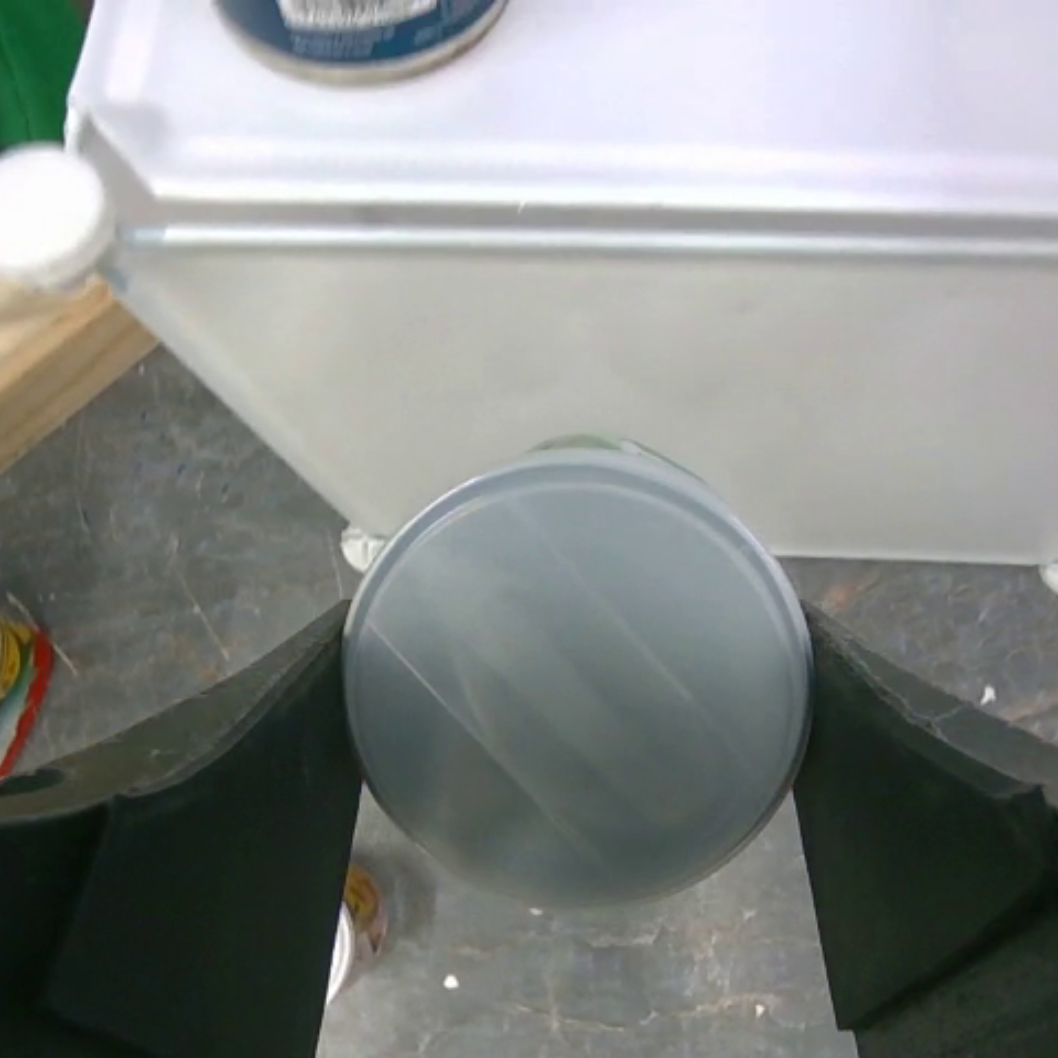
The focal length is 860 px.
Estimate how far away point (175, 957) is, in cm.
7.4
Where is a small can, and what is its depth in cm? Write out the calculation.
Location: (307, 38)
Edges: (243, 40), (477, 40)
Apparent span = 477 - 243 = 234 px
Physical span ≈ 5.9 cm
Distance = focal length * physical span / apparent span = 860 * 5.9 / 234 = 21.7 cm
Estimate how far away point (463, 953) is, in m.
0.445
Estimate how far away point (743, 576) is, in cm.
11.8
